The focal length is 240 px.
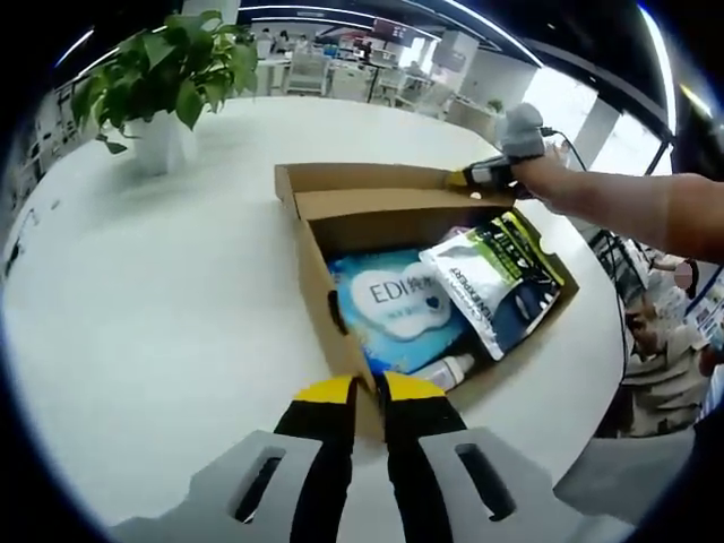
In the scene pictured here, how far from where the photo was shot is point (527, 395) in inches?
8.22

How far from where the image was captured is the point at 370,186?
33.3cm

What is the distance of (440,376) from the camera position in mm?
176

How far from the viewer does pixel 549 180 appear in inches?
8.59

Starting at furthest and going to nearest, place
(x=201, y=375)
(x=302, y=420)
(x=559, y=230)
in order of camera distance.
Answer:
(x=559, y=230) > (x=201, y=375) > (x=302, y=420)

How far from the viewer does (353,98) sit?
2.41m

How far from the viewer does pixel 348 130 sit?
53.5cm

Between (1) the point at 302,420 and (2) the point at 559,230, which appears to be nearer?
(1) the point at 302,420

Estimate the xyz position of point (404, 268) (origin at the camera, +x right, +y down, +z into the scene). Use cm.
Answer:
(3.4, -0.1, 23.7)

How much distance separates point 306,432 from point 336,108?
0.86m

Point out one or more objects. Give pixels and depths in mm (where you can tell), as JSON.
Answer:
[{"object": "brown cardboard shoe box", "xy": [316, 266], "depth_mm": 143}, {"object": "round white table", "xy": [148, 317]}, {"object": "lid", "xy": [372, 181], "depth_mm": 331}, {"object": "soft blue pack", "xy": [396, 304], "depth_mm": 206}, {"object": "potted plant", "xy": [170, 79]}, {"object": "small bottle", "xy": [450, 370], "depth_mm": 183}]

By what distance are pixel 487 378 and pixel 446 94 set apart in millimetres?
2764

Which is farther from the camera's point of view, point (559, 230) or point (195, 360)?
point (559, 230)

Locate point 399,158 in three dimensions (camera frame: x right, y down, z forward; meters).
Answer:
(0.064, -0.242, 0.483)

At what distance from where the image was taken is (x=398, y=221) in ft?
0.70

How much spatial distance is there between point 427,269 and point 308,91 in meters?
2.98

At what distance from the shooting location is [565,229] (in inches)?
22.56

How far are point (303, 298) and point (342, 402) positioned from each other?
0.14m
